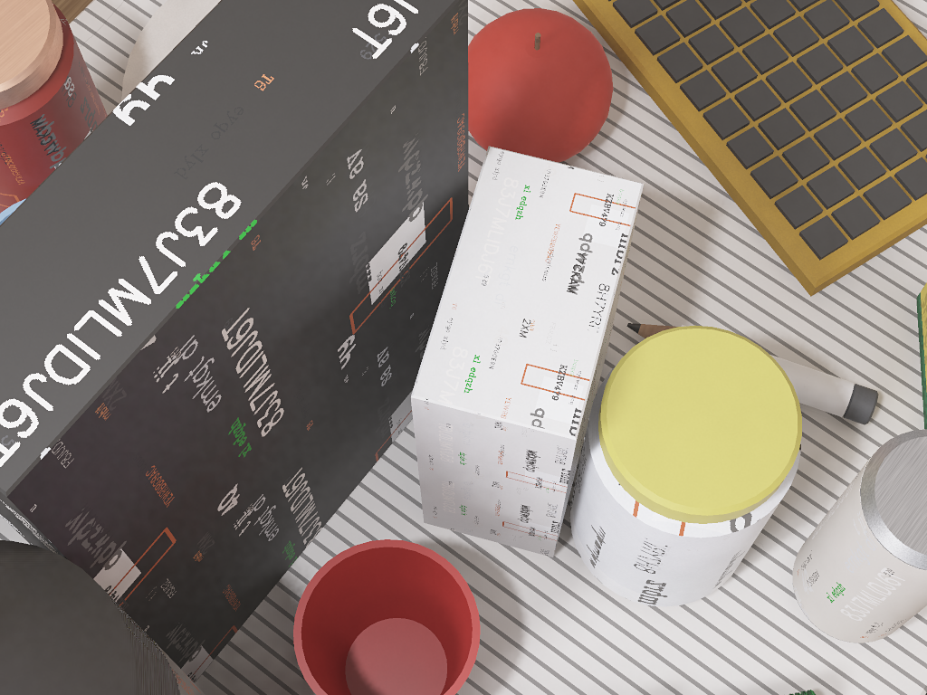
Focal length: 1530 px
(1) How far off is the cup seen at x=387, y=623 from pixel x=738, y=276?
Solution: 23.3 centimeters
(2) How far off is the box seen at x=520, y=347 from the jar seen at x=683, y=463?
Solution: 7.2 centimeters
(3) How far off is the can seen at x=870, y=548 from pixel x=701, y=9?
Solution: 32.0 centimeters
